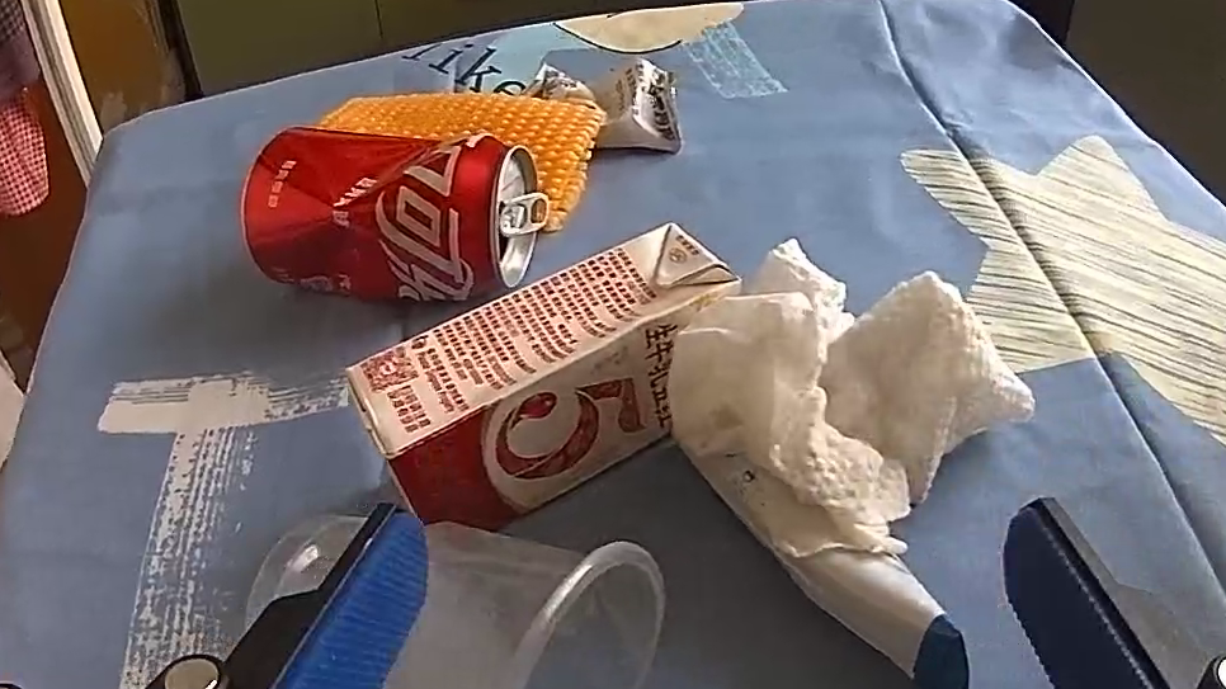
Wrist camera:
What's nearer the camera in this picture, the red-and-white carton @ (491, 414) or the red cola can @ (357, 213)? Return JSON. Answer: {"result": "red-and-white carton"}
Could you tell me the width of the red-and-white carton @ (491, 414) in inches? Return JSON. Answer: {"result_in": 2.4}
